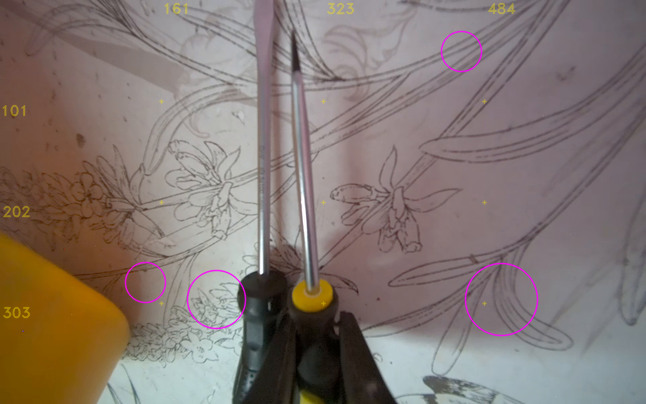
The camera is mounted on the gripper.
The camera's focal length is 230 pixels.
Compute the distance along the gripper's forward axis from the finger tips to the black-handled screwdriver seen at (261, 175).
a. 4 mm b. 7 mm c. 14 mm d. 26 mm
d
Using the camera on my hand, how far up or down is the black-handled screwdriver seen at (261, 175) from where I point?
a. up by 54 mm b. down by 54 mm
a
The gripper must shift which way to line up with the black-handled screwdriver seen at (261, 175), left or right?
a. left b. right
a
